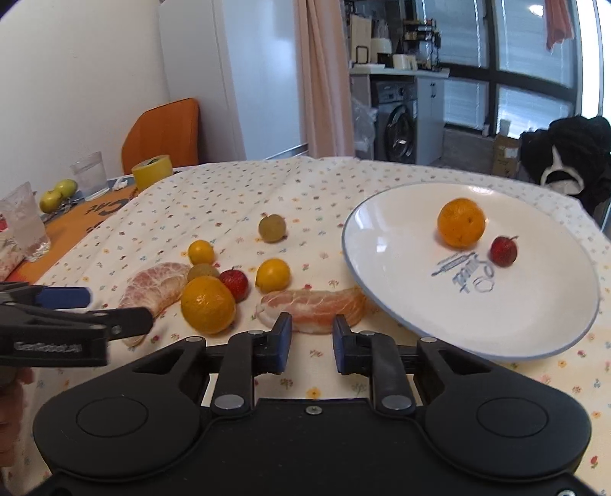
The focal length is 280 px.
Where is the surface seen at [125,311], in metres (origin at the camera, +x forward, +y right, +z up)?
(0.146, -0.117, -0.036)

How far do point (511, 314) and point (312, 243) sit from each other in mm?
178

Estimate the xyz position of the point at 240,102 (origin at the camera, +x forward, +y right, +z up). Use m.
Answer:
(0.846, -0.247, 0.506)

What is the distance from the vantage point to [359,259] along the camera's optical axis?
0.189 metres

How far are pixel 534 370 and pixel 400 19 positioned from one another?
2913 mm

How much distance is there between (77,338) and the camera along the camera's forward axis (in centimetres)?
10.2

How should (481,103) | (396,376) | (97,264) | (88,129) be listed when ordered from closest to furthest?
(396,376), (97,264), (88,129), (481,103)

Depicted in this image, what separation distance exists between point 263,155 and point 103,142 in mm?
751

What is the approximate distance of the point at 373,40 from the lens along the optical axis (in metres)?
1.510

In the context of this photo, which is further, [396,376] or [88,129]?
[88,129]

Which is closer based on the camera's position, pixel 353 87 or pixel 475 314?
pixel 475 314

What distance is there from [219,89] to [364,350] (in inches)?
40.18

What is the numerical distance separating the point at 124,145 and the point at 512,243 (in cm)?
137.7

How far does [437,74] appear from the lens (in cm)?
179.8

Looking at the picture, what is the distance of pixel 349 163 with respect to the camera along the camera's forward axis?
1.421 feet

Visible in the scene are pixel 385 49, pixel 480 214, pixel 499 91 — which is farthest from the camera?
pixel 499 91

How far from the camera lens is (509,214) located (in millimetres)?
224

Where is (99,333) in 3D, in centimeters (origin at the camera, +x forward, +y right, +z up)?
(11.3, -11.3, -4.3)

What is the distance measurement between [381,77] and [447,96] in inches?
48.88

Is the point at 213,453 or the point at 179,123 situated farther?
the point at 179,123

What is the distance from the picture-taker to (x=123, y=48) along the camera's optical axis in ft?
2.617

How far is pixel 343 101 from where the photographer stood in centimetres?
111.1

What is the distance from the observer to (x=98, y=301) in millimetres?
216
